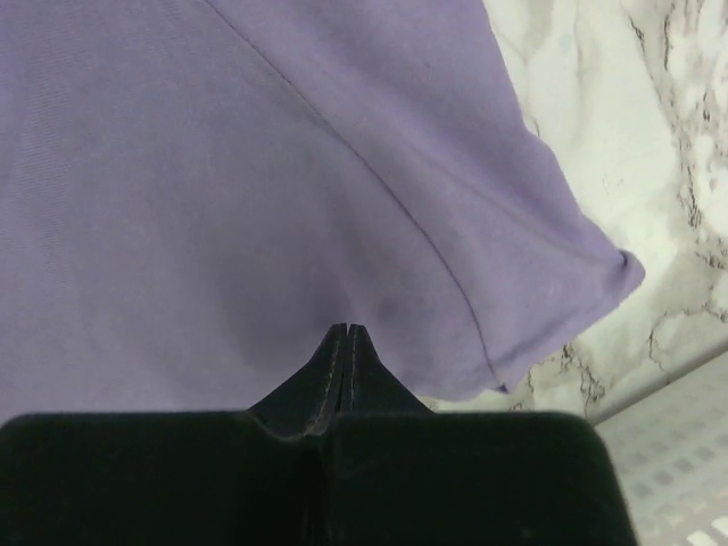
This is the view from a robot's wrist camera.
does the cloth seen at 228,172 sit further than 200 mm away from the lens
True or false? False
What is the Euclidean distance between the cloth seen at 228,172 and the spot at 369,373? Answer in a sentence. As the crow flies, the cloth seen at 228,172 to the spot at 369,373 is 72 mm.
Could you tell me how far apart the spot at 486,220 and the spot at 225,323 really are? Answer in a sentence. The Euclidean distance from the spot at 486,220 to the spot at 225,323 measures 91 mm.
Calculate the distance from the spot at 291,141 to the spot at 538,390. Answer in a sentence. The vector from the spot at 291,141 to the spot at 538,390 has a length of 163 mm.
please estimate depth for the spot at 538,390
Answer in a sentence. The range from the camera to the spot at 538,390 is 213 mm.
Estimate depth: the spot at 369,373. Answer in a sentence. The camera is separated from the spot at 369,373 by 99 mm.
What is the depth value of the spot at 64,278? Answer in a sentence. The depth of the spot at 64,278 is 130 mm.
